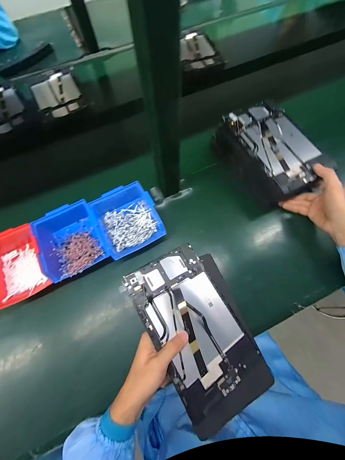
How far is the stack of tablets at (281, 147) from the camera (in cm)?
45.5
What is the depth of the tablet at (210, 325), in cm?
32.7
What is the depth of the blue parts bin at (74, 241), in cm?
40.6
